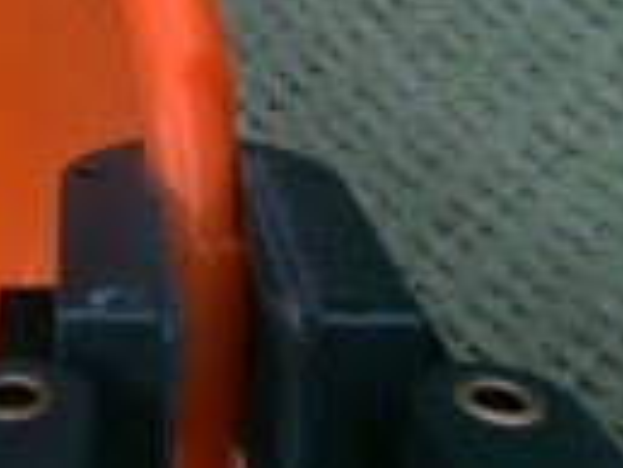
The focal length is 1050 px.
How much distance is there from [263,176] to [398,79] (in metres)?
0.28

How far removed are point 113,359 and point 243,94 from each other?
299 mm

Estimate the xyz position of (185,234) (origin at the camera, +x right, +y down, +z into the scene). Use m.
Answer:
(-0.011, 0.000, 0.092)

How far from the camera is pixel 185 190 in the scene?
0.306ft

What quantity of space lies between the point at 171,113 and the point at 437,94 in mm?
285

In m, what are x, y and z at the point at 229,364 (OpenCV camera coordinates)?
(-0.007, 0.011, 0.092)

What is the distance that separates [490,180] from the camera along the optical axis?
0.36 meters

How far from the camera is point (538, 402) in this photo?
2.93 inches

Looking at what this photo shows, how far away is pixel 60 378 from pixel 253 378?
2.2cm

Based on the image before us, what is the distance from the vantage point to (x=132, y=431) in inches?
3.02

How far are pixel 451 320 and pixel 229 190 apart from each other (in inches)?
9.97

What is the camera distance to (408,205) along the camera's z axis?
35.7 cm

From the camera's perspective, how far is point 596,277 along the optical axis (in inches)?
13.81

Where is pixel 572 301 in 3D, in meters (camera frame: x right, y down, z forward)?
(0.077, 0.020, 0.348)

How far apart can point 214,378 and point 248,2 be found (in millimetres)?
307

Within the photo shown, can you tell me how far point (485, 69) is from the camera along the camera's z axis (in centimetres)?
37.7

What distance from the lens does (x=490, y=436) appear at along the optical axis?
0.07 m

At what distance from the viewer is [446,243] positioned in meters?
0.35

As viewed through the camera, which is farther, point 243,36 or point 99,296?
point 243,36
